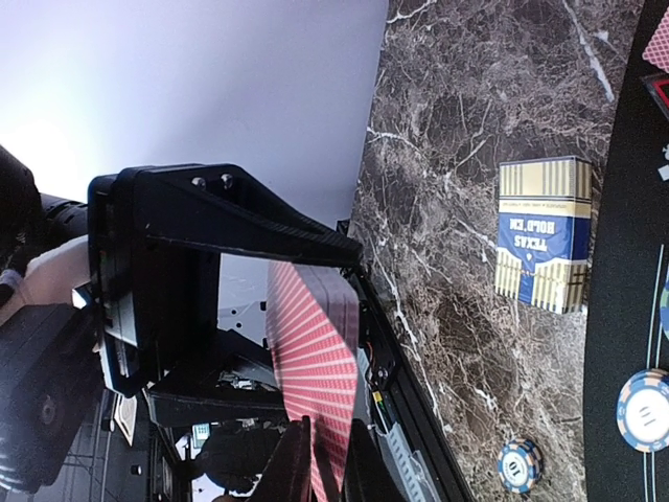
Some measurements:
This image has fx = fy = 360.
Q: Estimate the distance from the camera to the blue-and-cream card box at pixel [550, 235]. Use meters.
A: 0.180 metres
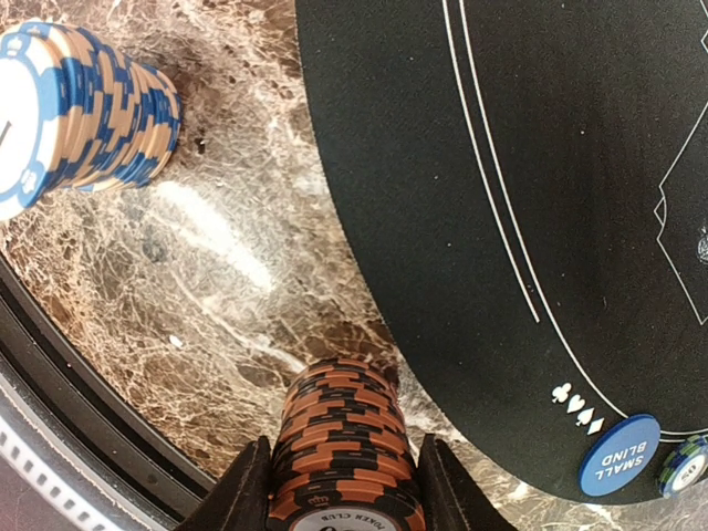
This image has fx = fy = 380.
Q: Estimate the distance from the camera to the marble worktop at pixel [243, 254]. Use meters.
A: 0.115 metres
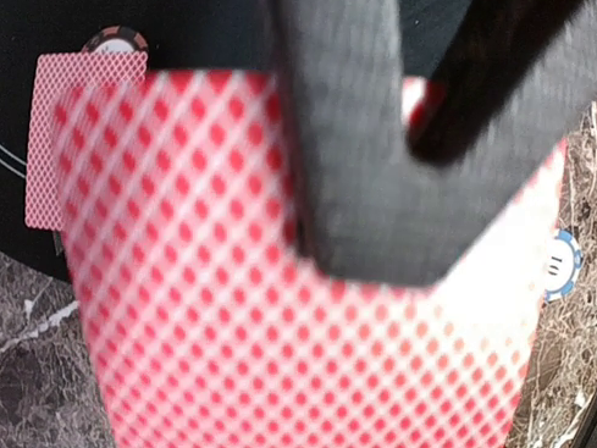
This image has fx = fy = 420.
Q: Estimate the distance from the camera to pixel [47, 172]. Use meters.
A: 0.181 metres
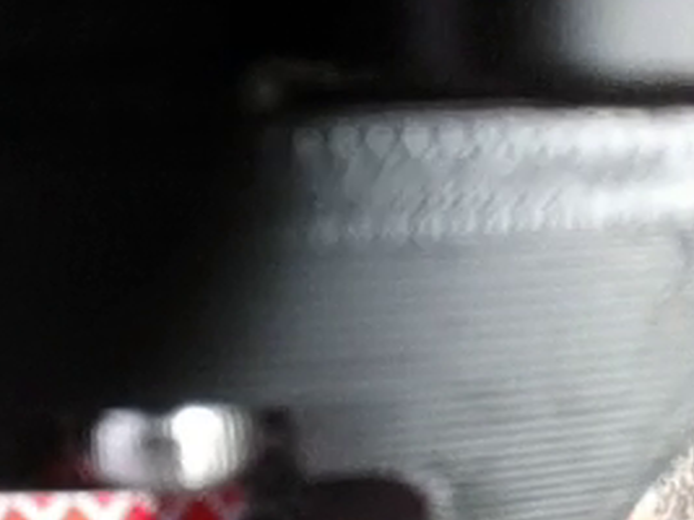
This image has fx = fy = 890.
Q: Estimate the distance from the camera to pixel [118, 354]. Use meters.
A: 0.034 metres
